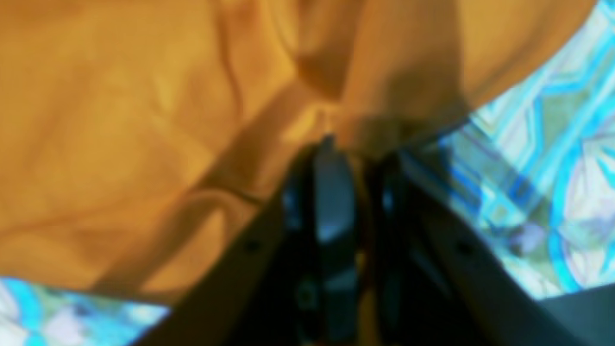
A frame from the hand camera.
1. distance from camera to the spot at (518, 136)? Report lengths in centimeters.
14.7
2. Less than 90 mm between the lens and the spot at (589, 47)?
No.
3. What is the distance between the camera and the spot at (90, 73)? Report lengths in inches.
4.8
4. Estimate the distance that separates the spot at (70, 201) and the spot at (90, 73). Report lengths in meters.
0.032
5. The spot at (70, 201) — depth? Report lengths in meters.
0.123
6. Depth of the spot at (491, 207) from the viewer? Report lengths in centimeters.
14.9
